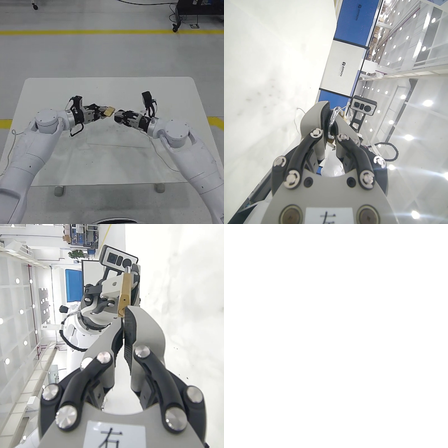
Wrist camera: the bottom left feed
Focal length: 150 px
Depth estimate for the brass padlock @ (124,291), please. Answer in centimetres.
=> The depth is 14 centimeters.
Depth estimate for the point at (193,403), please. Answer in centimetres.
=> The depth is 7 centimeters.
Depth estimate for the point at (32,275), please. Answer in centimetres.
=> The depth is 526 centimeters.
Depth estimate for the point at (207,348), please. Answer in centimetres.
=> The depth is 22 centimeters.
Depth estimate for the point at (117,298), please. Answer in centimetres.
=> The depth is 18 centimeters.
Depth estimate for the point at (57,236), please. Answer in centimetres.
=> The depth is 392 centimeters.
